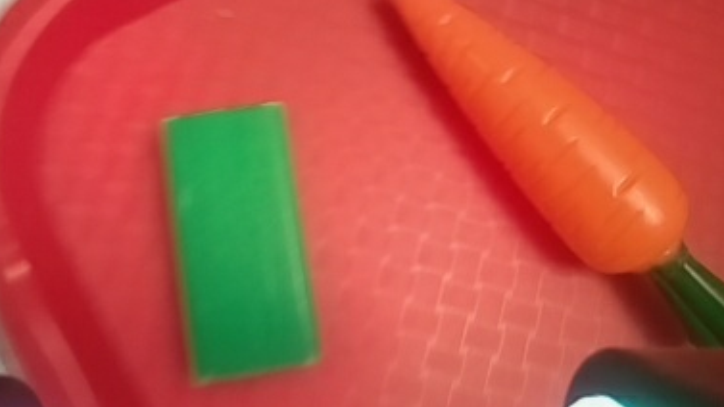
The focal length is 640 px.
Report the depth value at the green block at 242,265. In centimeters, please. approximately 14.7 centimeters
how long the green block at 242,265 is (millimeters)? approximately 61 millimeters
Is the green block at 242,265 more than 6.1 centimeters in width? no
